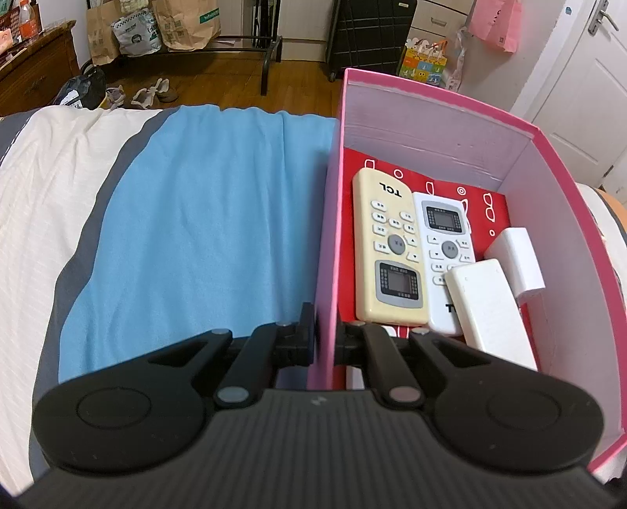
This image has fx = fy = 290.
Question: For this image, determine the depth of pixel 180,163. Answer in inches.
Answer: 10.9 in

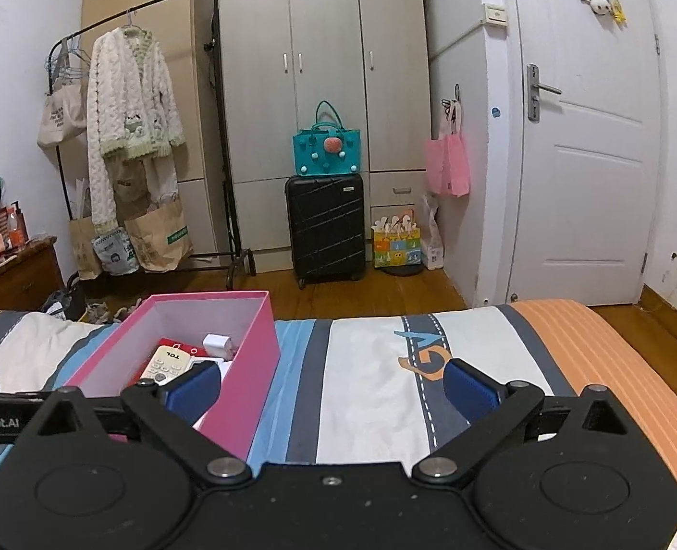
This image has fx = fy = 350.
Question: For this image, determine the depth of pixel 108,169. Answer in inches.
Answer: 48.6 in

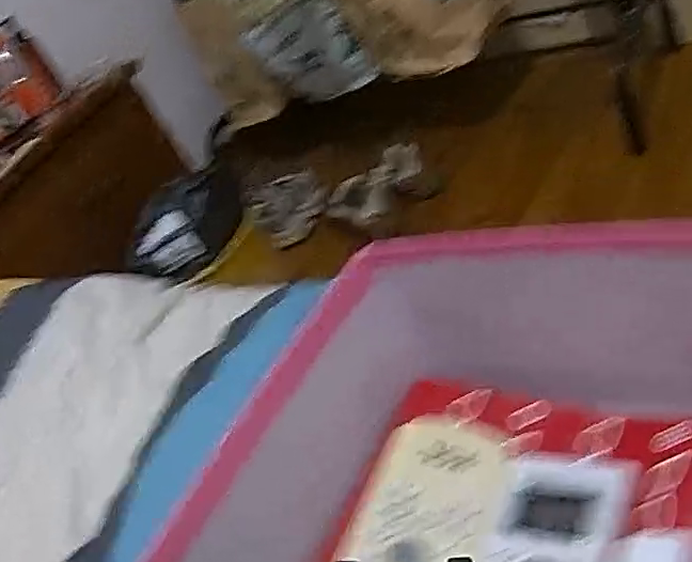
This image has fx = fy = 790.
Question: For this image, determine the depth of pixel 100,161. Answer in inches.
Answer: 49.5 in

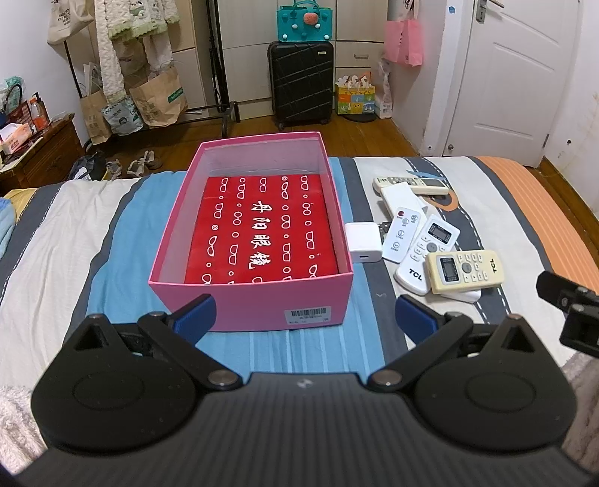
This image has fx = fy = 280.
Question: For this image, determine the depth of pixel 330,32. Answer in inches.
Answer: 49.6 in

